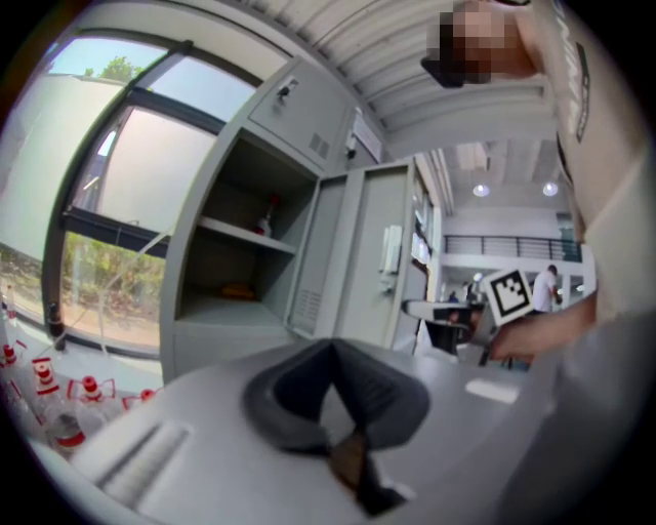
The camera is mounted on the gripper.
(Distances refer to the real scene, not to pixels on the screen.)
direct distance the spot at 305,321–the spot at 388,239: 25 cm
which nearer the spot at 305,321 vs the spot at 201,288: the spot at 305,321
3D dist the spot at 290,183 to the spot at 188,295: 46 cm
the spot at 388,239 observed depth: 27 cm
